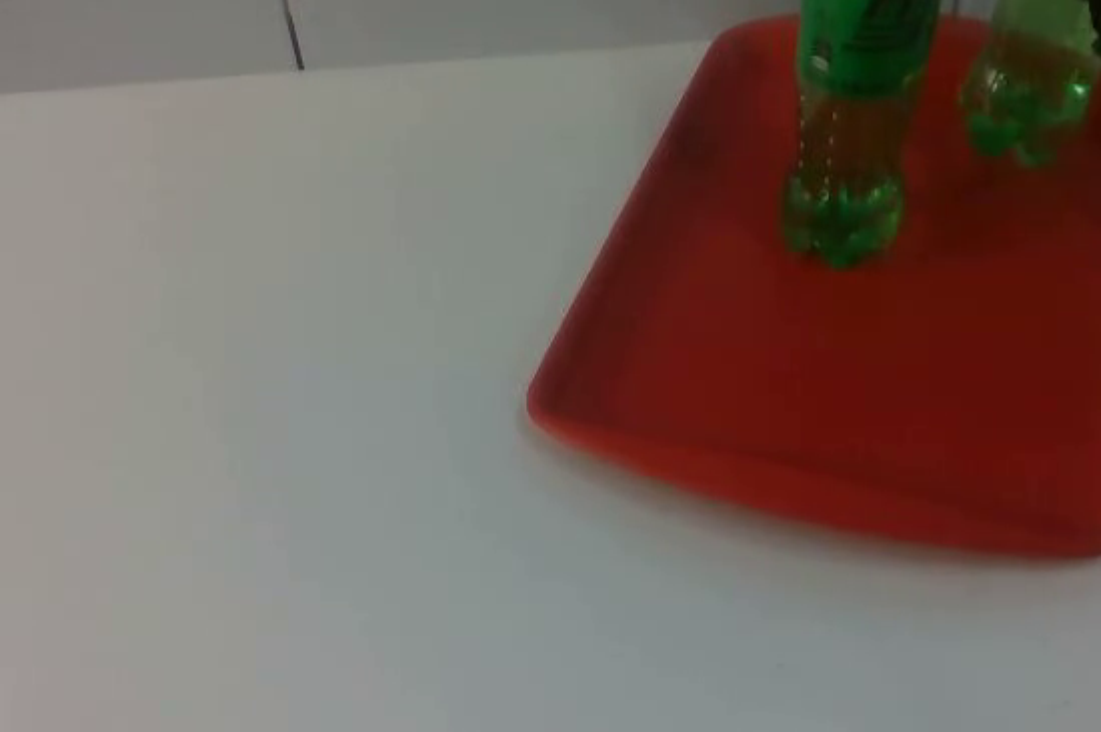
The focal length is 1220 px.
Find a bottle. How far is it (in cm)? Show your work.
Location: (865, 45)
Opposite edges: (799, 119), (906, 133)
Size in the image = √((906 - 799)² + (133 - 119)²) = 108 px
Physical size ≈ 4.9 cm
Depth = focal length × physical size / size in the image = 1220 × 4.9 / 108 = 55.4 cm
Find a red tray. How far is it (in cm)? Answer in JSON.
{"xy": [941, 391], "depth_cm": 55.1}
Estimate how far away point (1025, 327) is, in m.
0.579
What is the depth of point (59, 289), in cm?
59.7
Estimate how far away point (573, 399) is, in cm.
53.9
